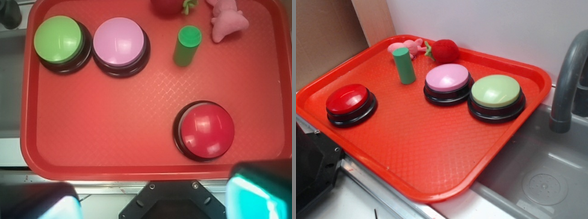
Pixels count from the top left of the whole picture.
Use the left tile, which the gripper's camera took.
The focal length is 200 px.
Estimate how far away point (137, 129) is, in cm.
29.2
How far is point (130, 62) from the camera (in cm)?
27.1
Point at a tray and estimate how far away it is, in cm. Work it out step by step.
Pixel: (118, 150)
Edges: (159, 17), (161, 179)
Size in pixels = √((161 − 159)² + (179 − 17)²) = 162 px
Physical size ≈ 24.3 cm
Distance = focal length × physical size / size in pixels = 200 × 24.3 / 162 = 30.0 cm
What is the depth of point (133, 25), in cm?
26.8
